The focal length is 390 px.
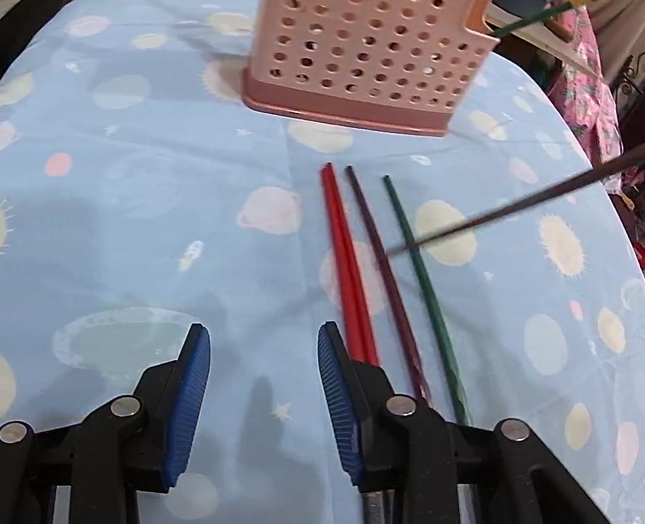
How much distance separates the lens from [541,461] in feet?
0.206

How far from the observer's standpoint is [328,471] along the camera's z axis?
0.167 meters

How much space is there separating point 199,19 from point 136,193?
24.1 cm

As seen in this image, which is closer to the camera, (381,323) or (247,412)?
(247,412)

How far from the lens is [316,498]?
159 mm

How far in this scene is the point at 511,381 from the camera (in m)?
0.221

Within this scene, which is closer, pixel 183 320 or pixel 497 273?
pixel 183 320

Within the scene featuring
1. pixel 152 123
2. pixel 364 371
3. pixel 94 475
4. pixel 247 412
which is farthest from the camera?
pixel 152 123

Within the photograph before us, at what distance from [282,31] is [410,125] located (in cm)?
13.7

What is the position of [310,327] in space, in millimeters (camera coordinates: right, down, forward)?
(-6, 34, 201)

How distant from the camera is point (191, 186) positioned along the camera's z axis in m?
0.222

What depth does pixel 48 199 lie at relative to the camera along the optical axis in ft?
0.612

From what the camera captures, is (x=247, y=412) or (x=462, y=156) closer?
(x=247, y=412)

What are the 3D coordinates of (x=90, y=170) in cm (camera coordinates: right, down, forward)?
(-14.3, -5.6, 20.5)

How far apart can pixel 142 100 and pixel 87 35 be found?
130 mm

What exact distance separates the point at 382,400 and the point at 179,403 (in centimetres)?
4.8

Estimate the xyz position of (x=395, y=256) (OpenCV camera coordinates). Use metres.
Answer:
(0.046, -0.003, 0.240)

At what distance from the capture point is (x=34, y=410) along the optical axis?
0.135 m

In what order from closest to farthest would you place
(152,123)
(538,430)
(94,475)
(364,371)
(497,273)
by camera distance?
1. (94,475)
2. (364,371)
3. (538,430)
4. (152,123)
5. (497,273)

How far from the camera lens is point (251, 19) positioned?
35.2cm

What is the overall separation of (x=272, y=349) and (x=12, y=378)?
0.134 metres

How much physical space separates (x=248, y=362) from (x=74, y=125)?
201mm

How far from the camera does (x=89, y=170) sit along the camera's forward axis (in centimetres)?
20.5
